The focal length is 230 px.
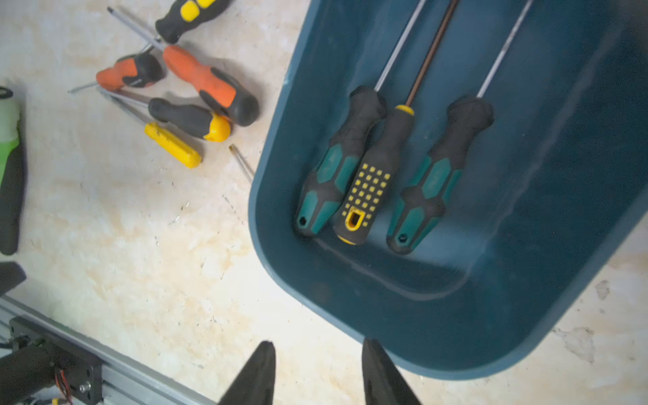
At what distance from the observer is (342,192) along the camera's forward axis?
0.529 ft

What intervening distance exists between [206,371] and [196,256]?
0.128 m

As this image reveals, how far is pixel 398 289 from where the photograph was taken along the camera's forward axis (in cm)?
17.8

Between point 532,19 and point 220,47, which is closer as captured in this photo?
point 532,19

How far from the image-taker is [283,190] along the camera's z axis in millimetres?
157

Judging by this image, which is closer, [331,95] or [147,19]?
[331,95]

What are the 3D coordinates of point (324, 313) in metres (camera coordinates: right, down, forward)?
(0.003, 0.055, 0.135)

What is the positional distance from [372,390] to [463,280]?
0.120m

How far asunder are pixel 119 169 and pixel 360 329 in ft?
1.017

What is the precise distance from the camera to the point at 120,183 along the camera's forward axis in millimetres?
267

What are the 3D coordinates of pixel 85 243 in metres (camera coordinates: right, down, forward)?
(-0.309, 0.036, 0.300)

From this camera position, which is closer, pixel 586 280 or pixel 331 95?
pixel 586 280

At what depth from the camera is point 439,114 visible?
0.157 m

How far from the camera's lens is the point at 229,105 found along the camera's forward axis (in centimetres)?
17.9

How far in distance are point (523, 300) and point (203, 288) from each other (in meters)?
0.269

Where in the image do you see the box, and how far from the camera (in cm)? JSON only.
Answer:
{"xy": [525, 210], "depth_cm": 13.9}

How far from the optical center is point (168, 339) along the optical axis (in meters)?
0.275

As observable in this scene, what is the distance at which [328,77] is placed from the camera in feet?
0.495
